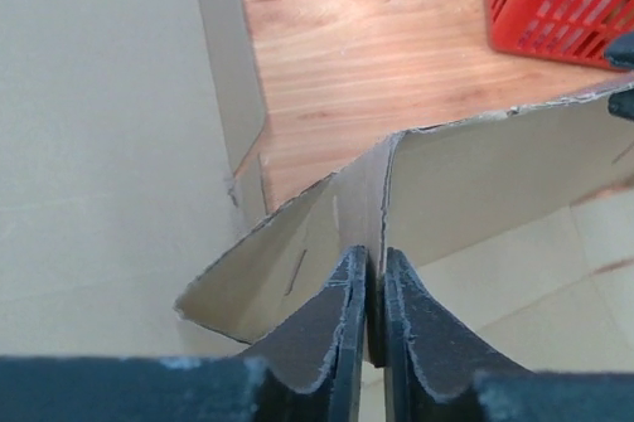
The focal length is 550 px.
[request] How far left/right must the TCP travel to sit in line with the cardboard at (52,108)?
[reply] Left: 238 millimeters.
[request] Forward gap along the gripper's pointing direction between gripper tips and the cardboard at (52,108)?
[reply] 216 millimeters.
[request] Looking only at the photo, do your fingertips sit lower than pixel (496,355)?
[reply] No.
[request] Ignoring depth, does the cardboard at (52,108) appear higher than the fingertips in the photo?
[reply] Yes.
